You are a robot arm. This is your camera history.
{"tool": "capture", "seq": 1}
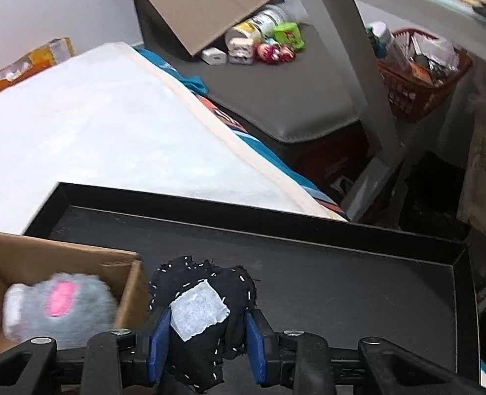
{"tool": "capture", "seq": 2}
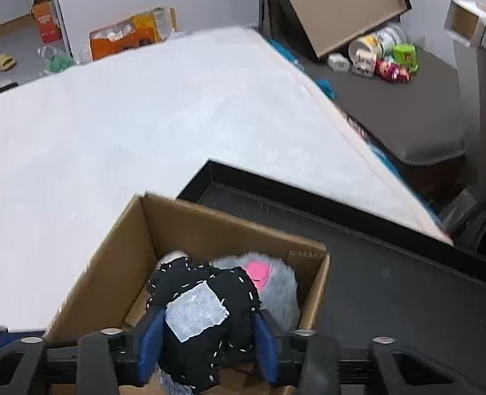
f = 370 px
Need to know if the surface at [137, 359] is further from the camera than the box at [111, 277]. no
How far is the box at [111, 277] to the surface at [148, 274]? about 6 centimetres
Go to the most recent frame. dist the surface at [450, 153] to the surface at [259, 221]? about 37 centimetres
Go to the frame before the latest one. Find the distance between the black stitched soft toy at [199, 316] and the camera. about 13 centimetres
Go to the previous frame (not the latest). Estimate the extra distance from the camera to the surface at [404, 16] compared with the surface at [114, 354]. about 16 centimetres
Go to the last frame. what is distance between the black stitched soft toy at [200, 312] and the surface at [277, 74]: about 53 centimetres
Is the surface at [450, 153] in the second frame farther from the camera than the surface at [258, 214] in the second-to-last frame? yes
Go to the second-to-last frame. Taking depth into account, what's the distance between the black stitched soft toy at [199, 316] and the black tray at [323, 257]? about 21 centimetres
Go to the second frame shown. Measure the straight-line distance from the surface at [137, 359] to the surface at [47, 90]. about 66 centimetres
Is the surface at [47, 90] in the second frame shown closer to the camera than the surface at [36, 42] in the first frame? yes
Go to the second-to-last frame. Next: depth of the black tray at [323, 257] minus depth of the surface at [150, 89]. about -21 centimetres
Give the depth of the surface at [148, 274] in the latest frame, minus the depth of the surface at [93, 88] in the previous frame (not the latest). -24 centimetres
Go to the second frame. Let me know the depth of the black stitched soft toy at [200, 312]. about 13 centimetres
